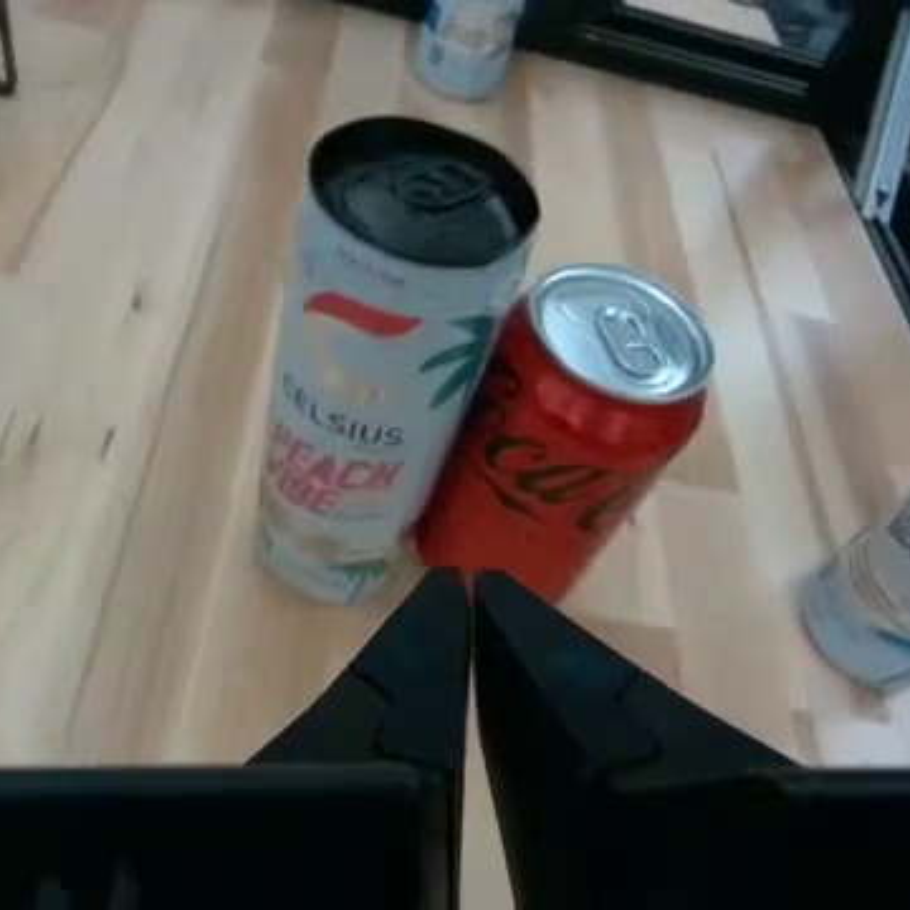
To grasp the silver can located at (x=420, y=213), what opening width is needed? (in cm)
5.1 cm.
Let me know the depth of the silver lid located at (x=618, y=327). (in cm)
22.7 cm.
